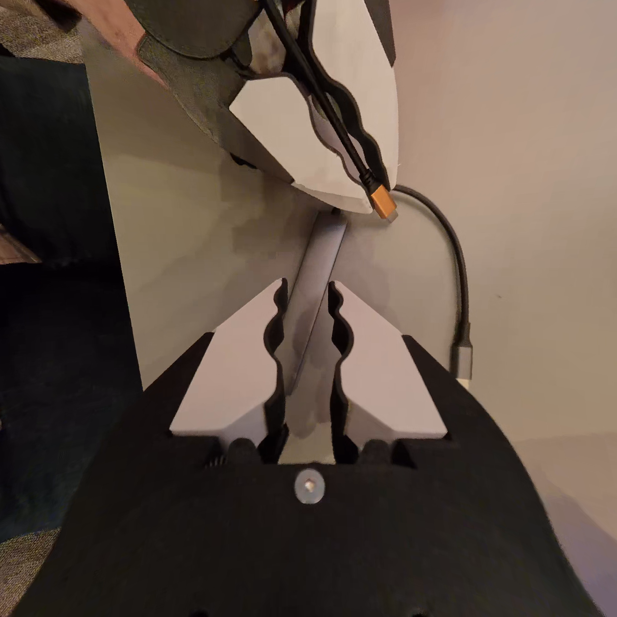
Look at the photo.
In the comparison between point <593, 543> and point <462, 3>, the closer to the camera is point <593, 543>.
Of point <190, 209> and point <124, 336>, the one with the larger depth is point <124, 336>.
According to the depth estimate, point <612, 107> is 17.3 cm from the camera.
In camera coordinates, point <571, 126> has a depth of 17.4 cm.
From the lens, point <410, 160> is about 17.9 cm away.
